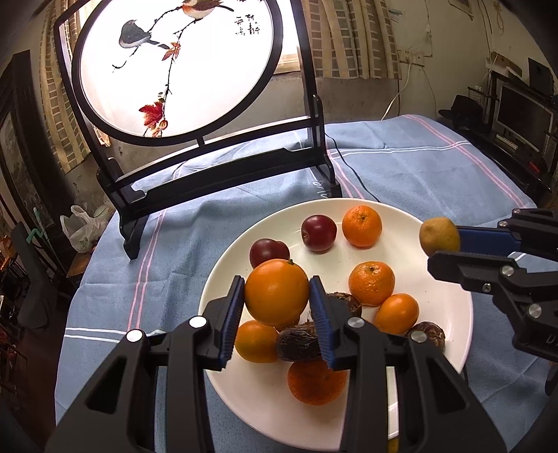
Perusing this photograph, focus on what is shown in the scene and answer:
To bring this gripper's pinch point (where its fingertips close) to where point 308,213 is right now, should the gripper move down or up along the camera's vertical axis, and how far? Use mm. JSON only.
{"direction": "up", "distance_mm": 53}

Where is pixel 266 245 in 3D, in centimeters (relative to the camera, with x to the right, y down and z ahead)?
(-0.9, 1.6, 20.9)

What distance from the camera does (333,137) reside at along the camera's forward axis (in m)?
0.44

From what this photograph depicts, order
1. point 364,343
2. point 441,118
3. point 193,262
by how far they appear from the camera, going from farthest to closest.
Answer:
1. point 441,118
2. point 193,262
3. point 364,343

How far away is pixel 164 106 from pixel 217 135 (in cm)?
77.2

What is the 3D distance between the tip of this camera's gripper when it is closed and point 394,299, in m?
0.10

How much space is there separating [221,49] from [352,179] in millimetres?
284

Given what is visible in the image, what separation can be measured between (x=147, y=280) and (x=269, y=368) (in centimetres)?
20.2

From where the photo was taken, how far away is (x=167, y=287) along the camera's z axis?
22.6cm

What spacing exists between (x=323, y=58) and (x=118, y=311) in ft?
3.18

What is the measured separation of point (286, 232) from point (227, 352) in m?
0.19

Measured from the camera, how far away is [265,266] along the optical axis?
11.4 cm

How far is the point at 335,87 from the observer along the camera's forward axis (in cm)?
81.5

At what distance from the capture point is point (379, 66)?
0.61 m

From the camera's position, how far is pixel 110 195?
0.27m

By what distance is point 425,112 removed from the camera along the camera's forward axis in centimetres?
84.8

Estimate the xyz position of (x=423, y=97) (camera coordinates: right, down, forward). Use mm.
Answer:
(808, -720, 792)

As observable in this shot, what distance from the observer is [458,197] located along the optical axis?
25.7 cm

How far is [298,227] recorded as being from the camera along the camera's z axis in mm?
254

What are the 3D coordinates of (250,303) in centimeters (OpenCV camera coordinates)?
(-1.4, 3.9, 10.8)

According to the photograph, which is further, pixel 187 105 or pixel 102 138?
pixel 102 138

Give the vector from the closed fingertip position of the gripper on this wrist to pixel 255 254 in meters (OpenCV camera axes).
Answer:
(-0.019, -0.010, 0.078)

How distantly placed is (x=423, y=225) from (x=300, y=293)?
0.08 metres

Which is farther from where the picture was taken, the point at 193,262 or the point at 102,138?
the point at 102,138

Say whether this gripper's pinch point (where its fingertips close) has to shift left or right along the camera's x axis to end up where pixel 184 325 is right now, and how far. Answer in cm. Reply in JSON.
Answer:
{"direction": "left", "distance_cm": 3.6}

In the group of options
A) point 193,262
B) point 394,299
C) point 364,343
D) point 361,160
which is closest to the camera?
point 364,343
